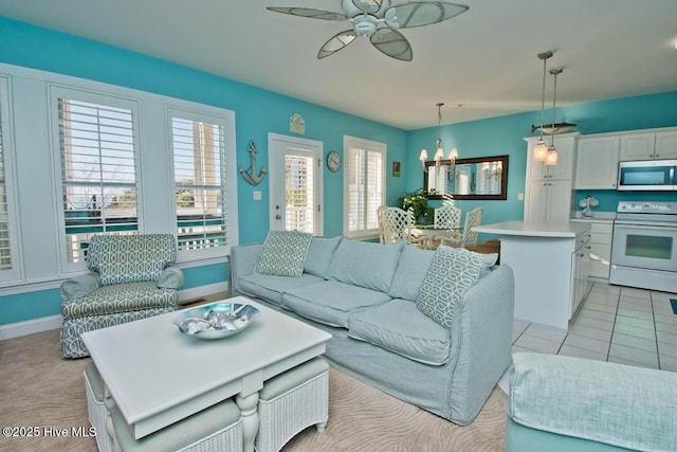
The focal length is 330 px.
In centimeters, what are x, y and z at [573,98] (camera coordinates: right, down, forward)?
(339, -183, 469)

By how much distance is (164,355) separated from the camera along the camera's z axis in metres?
1.50

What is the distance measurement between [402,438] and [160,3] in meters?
3.29

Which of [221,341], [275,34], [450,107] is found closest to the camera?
[221,341]

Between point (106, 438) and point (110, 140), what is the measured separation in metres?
2.75

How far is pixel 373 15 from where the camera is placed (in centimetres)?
195

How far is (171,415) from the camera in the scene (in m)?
1.18

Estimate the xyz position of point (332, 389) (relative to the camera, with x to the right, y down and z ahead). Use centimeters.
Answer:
(-4, 102, 204)

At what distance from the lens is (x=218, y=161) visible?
3.96 meters

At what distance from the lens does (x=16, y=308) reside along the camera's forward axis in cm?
280

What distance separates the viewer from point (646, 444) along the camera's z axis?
626mm

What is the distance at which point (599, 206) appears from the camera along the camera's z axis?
15.9 ft

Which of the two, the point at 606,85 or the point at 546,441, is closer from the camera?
the point at 546,441

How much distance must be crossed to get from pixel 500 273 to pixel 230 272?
2.45 meters

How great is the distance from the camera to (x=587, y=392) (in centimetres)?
66

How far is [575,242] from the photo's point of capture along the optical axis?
2.93 meters

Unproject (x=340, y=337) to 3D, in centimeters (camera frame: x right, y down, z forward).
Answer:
(1, 74, 218)

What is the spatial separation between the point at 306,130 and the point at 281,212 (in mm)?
1318

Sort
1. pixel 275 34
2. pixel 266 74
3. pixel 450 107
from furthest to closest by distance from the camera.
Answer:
1. pixel 450 107
2. pixel 266 74
3. pixel 275 34

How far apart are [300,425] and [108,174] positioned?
2.97m

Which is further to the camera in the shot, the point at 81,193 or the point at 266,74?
the point at 266,74

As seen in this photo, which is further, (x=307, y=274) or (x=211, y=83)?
(x=211, y=83)

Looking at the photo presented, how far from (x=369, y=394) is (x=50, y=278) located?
297cm
